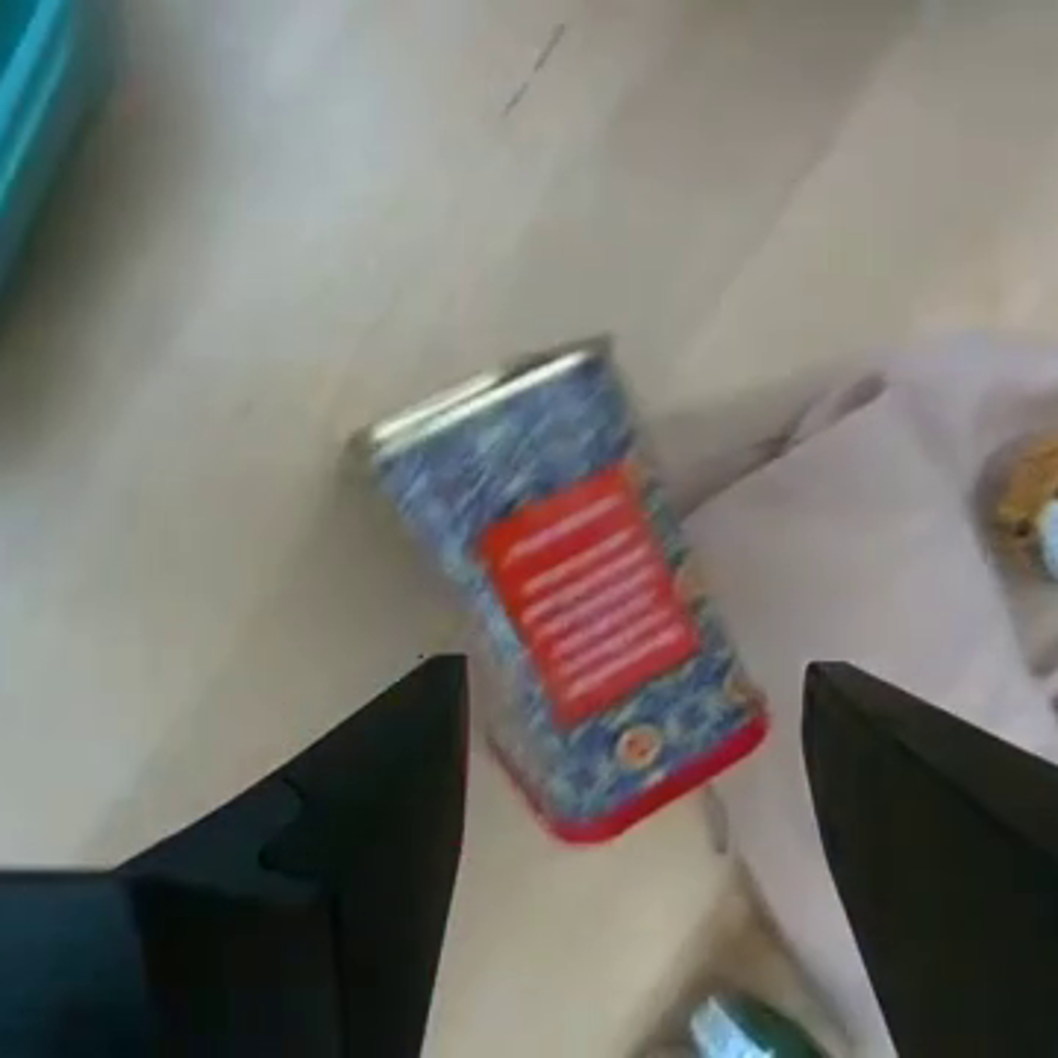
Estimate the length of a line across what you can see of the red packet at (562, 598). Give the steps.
Physical size ≈ 3.7 cm
Opposite edges: (480, 635), (679, 547)
Apparent size = √((679 - 480)² + (635 - 547)²) = 218 px
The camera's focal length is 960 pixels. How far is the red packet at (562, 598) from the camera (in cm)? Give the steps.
Distance from the camera = focal length · physical size / apparent size = 960 · 3.7 / 218 = 16.3 cm
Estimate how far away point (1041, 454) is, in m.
0.24
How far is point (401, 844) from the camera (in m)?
0.07
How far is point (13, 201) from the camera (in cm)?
15.0
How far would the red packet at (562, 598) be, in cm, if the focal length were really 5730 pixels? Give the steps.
Distance from the camera = focal length · physical size / apparent size = 5730 · 3.7 / 218 = 97.3 cm
